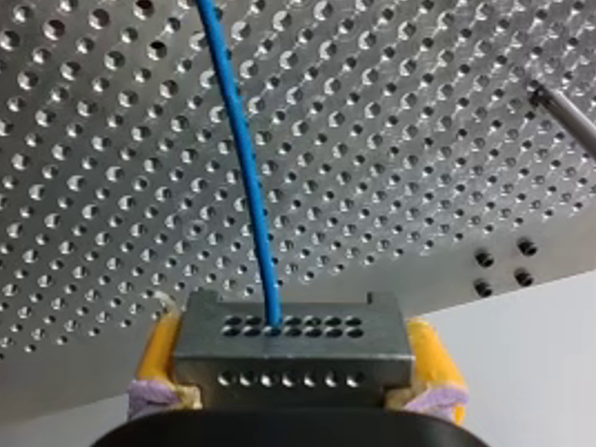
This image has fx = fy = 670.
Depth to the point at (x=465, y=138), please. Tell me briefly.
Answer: Depth: 38.6 centimeters.
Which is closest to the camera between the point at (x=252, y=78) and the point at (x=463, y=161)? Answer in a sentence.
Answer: The nearer one is the point at (x=252, y=78).
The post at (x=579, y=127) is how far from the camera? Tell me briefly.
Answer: Looks like 34.8 centimeters.
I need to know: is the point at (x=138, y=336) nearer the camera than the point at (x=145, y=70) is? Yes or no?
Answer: no
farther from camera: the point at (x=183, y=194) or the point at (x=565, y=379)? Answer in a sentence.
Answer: The point at (x=565, y=379) is the farther one.
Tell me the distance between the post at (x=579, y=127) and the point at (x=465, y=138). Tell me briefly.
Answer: 6.1 centimeters or so.
